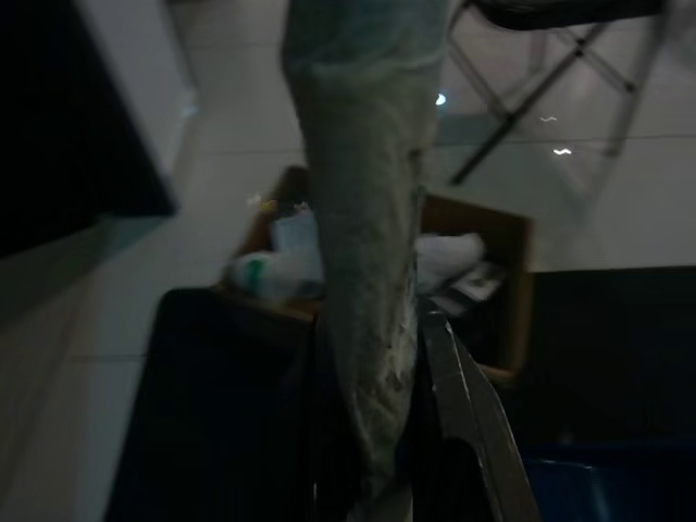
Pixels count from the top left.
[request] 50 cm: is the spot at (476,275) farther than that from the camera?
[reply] Yep.
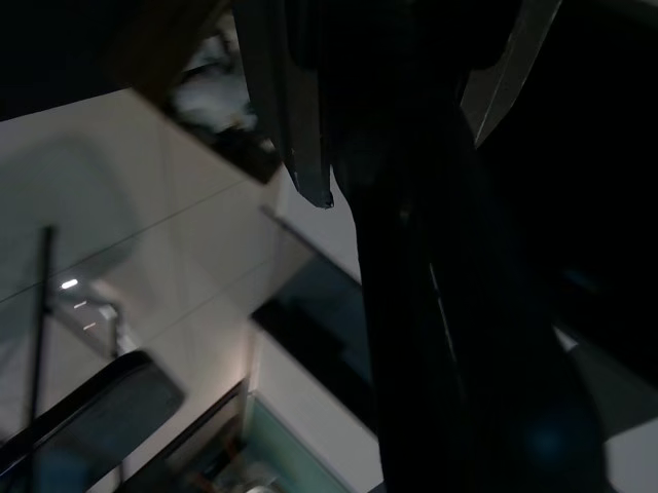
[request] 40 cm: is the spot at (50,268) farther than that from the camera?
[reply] Yep.
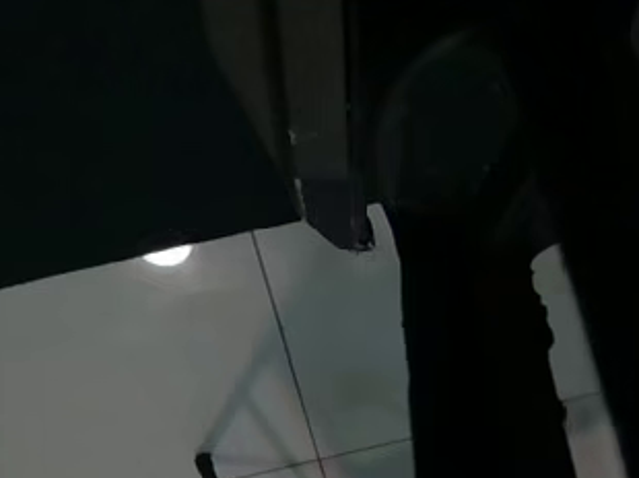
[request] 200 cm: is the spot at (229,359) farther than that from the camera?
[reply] Nope.
